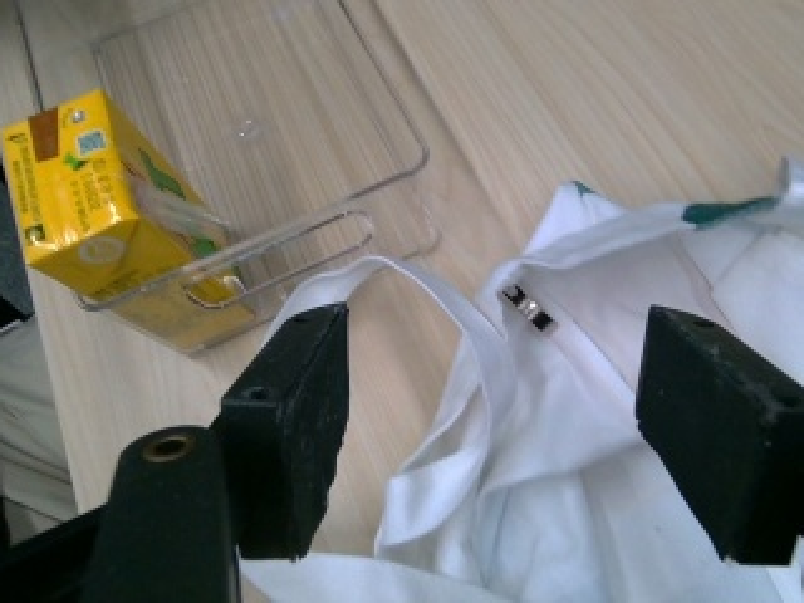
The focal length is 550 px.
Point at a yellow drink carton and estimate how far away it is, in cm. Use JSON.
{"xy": [119, 224], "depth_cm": 18.6}
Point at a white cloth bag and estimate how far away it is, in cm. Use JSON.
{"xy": [536, 513], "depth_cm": 23.5}
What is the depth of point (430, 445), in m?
0.220
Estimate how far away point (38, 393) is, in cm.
36.9
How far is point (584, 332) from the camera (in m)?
0.252
